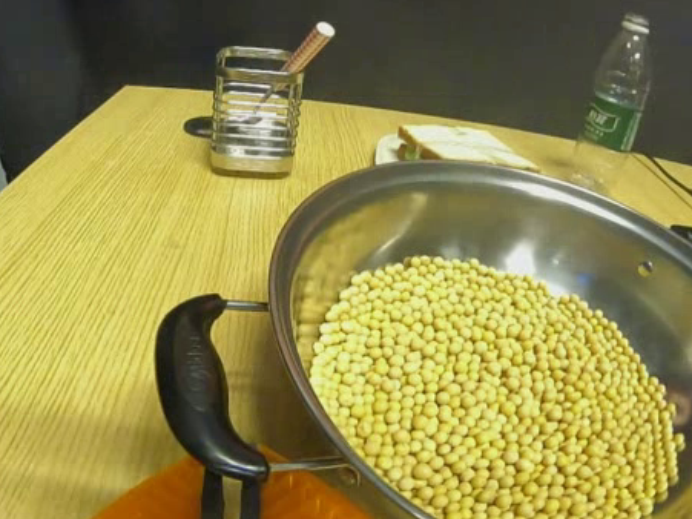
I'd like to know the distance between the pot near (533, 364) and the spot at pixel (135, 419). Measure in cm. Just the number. 20.3
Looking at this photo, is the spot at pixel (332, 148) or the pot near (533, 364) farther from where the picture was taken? spot at pixel (332, 148)
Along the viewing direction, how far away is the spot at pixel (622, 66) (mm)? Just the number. 423
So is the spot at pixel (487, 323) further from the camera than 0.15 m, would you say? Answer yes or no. Yes
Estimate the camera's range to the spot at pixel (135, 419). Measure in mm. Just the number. 182
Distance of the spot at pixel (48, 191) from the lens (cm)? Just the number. 31.2
